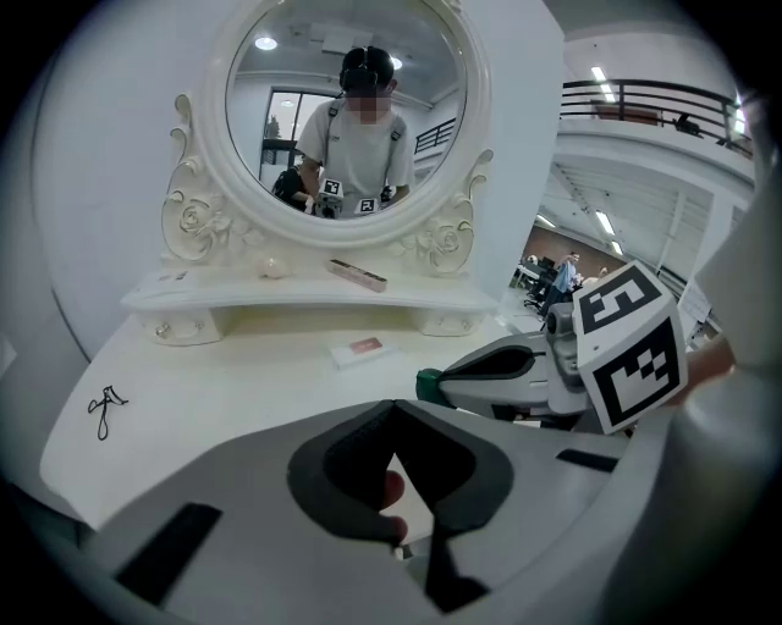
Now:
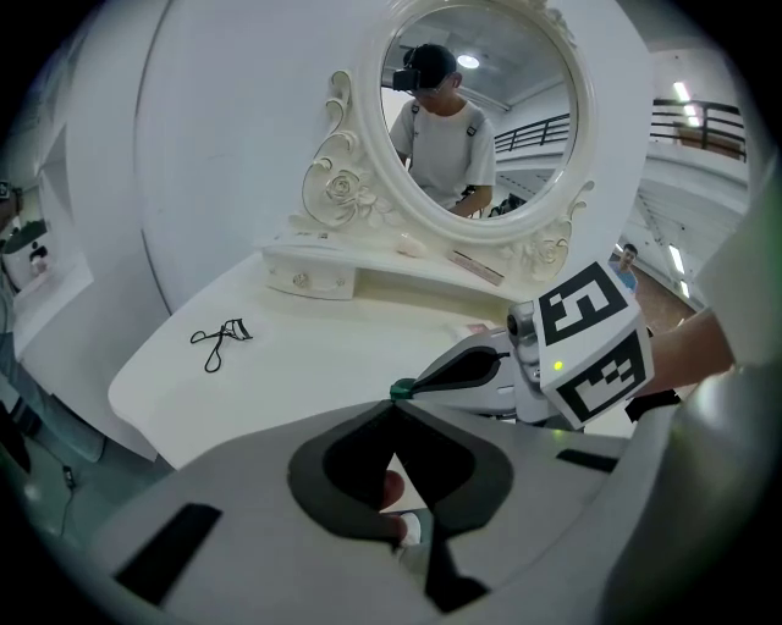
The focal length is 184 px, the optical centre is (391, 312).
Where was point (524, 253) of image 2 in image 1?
[419, 246]
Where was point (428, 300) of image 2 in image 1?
[313, 321]
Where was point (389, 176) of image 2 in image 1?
[236, 196]
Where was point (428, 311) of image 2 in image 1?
[309, 336]
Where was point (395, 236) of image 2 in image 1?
[260, 257]
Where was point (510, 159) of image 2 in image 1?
[433, 155]
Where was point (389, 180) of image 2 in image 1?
[237, 200]
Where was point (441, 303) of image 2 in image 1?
[330, 321]
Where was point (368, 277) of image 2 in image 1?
[246, 308]
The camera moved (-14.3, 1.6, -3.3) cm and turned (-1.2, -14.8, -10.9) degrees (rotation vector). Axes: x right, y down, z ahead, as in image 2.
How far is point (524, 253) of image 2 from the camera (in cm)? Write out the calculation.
In image 1: (419, 246)
Lens distortion: too large to triangulate
Depth: about 38.7 cm
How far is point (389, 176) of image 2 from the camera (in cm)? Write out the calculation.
In image 1: (236, 196)
Lens distortion: too large to triangulate
Depth: about 29.5 cm
